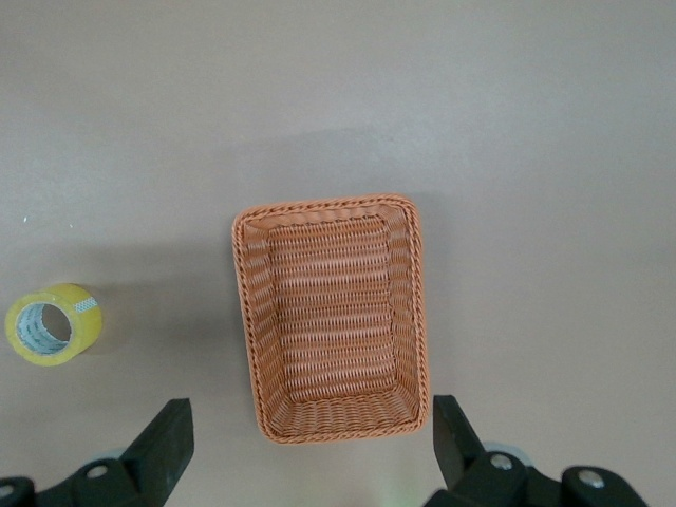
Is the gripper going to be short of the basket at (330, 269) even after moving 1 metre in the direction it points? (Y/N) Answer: N
